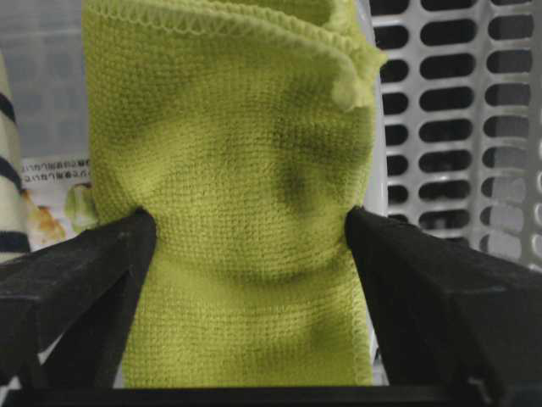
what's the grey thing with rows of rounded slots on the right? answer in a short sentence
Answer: it looks like the side of a plastic basket.
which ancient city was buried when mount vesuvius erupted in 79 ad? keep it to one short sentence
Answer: pompeii was buried by the eruption.
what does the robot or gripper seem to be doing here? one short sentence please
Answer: it seems to be picking up or putting down a piece of fabric with its two fingers.
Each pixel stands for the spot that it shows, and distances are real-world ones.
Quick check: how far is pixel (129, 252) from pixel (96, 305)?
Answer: 1.5 centimetres
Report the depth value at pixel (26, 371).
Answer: 8.8 centimetres
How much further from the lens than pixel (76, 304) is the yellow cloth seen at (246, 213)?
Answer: 4.5 centimetres
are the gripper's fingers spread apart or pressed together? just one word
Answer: apart
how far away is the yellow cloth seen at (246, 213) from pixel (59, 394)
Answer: 6.9 centimetres
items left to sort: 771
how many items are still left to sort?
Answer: 771 items
